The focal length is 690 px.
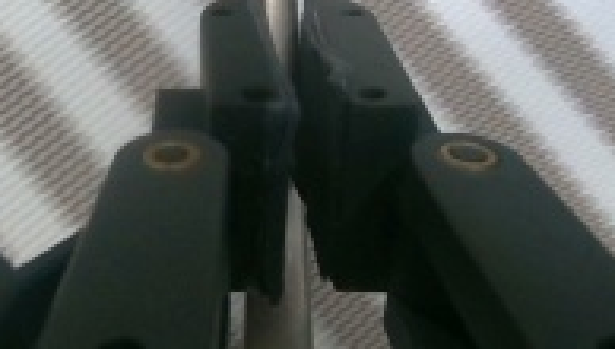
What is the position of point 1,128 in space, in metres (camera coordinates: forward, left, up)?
(0.117, 0.054, 0.008)

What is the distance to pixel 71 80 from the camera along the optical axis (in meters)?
0.121

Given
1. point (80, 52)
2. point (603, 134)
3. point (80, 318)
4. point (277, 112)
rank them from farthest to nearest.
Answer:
1. point (603, 134)
2. point (80, 52)
3. point (277, 112)
4. point (80, 318)

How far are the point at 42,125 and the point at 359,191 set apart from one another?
0.210 ft

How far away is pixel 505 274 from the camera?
0.212 ft

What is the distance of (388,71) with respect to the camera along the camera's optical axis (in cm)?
9.2

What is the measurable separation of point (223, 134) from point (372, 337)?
0.059 m

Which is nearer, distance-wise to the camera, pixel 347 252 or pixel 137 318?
pixel 137 318

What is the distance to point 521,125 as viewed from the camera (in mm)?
140

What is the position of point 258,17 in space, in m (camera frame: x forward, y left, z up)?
(0.102, 0.007, 0.024)

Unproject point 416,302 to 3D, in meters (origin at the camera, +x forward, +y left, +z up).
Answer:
(0.083, -0.012, -0.015)

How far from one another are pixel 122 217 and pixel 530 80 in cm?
9.9

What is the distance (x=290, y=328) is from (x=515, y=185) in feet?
0.130

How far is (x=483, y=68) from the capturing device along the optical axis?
139 millimetres

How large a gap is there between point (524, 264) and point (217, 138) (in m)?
0.039

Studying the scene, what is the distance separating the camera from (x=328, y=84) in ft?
0.298

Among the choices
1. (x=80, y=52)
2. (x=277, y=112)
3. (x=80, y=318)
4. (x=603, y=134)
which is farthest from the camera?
(x=603, y=134)

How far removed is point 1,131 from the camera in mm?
117

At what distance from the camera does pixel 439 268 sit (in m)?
0.073

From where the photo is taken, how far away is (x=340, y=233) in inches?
3.42

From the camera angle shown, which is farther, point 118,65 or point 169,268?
point 118,65

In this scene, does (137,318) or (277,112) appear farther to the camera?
(277,112)

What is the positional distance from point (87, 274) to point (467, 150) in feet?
0.152
